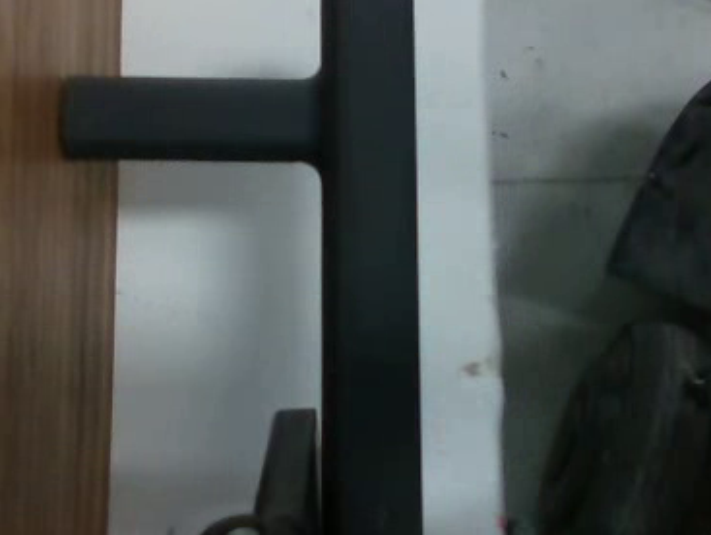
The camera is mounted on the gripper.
**Question:** From the camera's point of view, which is nearer: the surface at (597,177) or the surface at (237,342)?
**Answer:** the surface at (237,342)

**Question:** Where along the depth axis is the surface at (603,450), counting from the camera? No need to be exact.
**Answer:** 34 in

**Question:** how far away is the surface at (111,534) from the camera in this shot
No need to be exact.
**Answer:** 9 in

**Question:** Check: the surface at (206,311) nearer than 20 in to camera? Write 1 for yes and 0 for no.
**Answer:** 1

**Question:** The surface at (270,39): more than 6 in from the lens or not? Write 1 for yes and 0 for no.
**Answer:** 1

